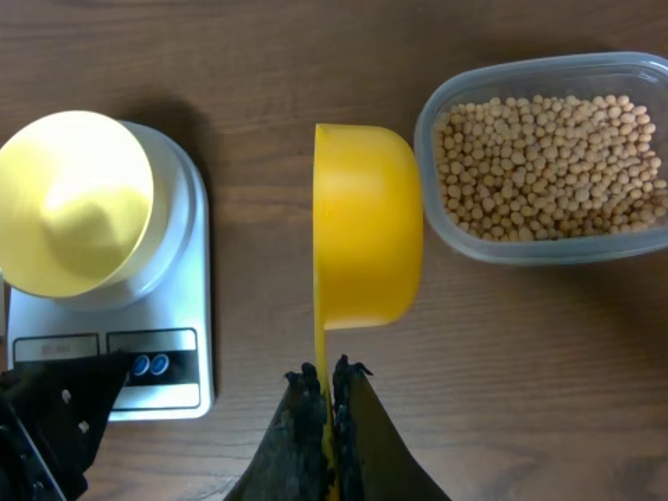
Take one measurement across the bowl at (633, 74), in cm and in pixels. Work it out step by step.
True span ≈ 12.2 cm
Edges: (553, 57), (585, 262)
Span in the image = √((585 - 553)² + (262 - 57)²) = 207 px
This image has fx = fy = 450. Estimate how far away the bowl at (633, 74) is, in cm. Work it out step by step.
Distance from the camera = focal length · true span / span in the image = 450 · 12.2 / 207 = 26.5 cm
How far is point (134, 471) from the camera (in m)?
0.323
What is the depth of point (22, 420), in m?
0.210
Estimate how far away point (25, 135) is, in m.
0.287
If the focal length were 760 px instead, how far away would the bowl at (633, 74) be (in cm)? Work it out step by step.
Distance from the camera = focal length · true span / span in the image = 760 · 12.2 / 207 = 44.8 cm
